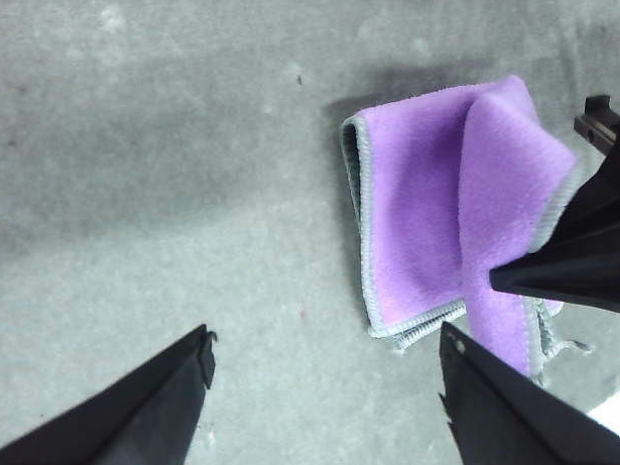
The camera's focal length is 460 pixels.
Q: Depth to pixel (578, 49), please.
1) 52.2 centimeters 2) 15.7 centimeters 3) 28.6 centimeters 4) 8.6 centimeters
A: 3
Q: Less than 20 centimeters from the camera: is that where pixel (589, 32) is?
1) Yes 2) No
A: 2
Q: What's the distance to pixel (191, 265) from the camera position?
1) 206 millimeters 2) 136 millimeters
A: 1
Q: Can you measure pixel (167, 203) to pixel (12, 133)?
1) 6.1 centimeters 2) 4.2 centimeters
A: 1
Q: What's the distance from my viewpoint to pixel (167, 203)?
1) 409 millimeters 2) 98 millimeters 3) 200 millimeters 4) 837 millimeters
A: 3
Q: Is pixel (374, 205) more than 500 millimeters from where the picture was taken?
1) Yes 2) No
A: 2
